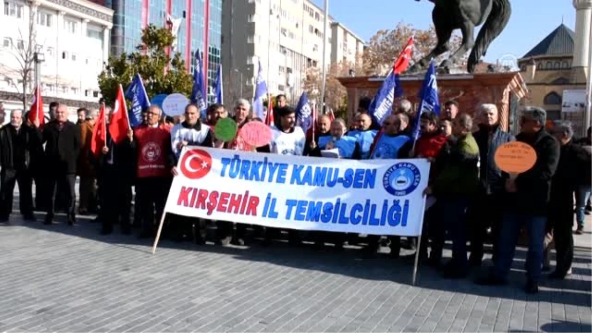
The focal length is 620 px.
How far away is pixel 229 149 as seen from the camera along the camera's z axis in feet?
28.2

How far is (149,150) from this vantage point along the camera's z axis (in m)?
9.32

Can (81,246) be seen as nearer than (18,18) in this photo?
Yes

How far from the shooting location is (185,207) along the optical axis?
8.46 meters

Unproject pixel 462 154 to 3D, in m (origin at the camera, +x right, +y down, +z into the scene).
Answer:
(1.95, -0.14, 7.19)

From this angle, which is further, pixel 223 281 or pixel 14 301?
pixel 223 281

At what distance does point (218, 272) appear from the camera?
7258 millimetres

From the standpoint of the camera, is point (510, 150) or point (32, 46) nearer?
point (510, 150)

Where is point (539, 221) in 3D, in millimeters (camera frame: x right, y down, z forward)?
(2685, 608, 6773)

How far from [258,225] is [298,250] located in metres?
1.00

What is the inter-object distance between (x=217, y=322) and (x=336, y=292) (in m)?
1.62

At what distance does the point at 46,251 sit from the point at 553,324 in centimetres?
613

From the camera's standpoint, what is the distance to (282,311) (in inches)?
228

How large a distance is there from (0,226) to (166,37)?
1636 cm

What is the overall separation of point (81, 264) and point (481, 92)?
278 inches

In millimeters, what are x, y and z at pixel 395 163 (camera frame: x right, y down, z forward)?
(1237, -37, 7660)

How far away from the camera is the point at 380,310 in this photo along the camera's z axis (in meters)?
5.93

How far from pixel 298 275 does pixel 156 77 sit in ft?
60.8

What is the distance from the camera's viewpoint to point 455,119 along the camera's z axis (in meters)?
8.43

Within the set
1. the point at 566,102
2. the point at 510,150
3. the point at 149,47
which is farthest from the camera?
the point at 566,102

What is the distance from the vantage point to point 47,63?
55.4 m

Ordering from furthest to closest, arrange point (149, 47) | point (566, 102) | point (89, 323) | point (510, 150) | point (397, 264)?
point (566, 102) > point (149, 47) > point (397, 264) > point (510, 150) > point (89, 323)

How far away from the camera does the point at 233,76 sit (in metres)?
77.4
